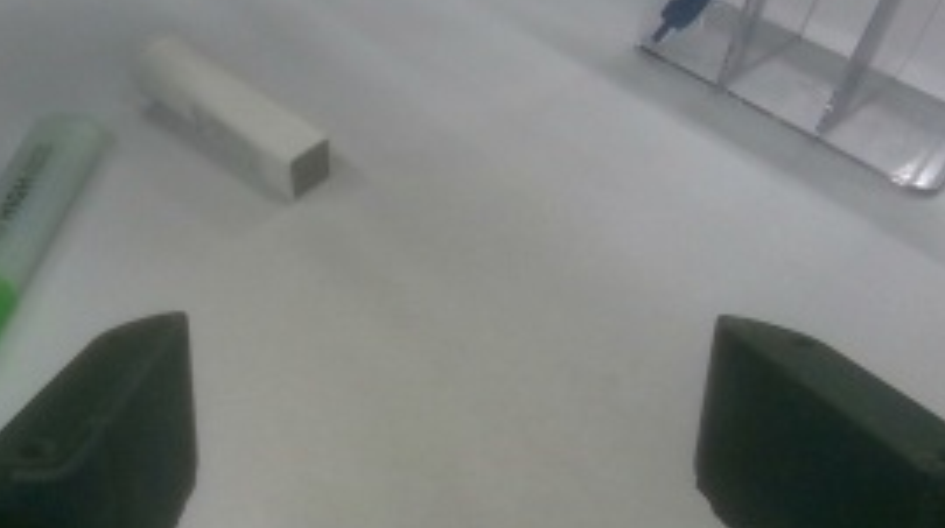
Q1. Which direction of camera yaw, right or left, would take the organiser located at x=866, y=33 farther from the middle of the image?
A1. left

Q2. For someone standing behind the camera and looking the same way, is the eraser to their right or left?
A2. left

Q3. If the two vertical halves of the frame changed places, would the eraser be found to the right of the centre line?
A3. yes

Q4. Suppose the organiser located at x=866, y=33 moved straight down the image without any sideways drift. Would it end up in the right half of the frame?
A4. yes

